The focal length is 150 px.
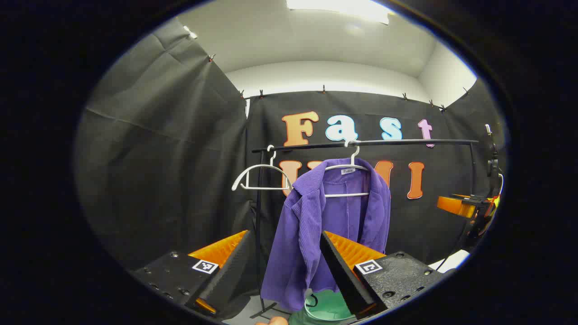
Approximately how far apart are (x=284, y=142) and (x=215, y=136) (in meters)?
0.523

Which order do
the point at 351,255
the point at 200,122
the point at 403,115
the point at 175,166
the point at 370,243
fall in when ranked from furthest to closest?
the point at 403,115 > the point at 200,122 > the point at 175,166 > the point at 370,243 > the point at 351,255

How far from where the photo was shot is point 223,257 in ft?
0.263

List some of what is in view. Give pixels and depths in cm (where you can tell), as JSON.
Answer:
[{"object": "purple jacket", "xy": [316, 226], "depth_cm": 30.1}, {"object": "green hamper", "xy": [327, 309]}]

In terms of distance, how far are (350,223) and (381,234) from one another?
135 millimetres

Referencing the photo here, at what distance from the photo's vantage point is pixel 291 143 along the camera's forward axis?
1.066 m

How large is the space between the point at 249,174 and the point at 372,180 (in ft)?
2.971

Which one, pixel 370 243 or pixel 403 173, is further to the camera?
pixel 403 173

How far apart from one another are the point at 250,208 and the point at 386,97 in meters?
1.544

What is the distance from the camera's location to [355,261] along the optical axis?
76 mm

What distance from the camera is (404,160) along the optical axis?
74.4 cm

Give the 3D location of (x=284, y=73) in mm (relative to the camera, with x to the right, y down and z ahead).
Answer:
(-68, -1579, 1789)

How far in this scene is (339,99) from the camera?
41.14 inches

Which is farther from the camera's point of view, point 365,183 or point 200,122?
point 200,122

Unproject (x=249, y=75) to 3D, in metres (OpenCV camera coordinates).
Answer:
(-0.639, -1.634, 1.840)

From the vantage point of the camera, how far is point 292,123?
3.591 feet

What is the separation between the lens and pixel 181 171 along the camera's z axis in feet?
1.630

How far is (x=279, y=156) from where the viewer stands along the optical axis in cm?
103.5
